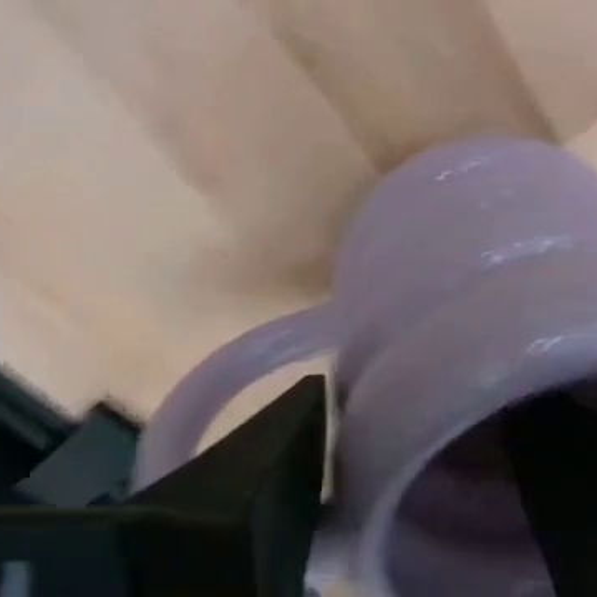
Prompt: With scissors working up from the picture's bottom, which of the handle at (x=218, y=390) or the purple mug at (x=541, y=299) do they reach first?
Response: the handle

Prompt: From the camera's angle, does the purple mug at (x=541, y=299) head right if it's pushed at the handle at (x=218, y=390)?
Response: no

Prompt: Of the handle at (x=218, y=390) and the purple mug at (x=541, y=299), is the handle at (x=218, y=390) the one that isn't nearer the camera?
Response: yes

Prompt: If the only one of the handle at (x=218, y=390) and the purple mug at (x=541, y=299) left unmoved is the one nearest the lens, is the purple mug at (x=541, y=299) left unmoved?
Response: yes

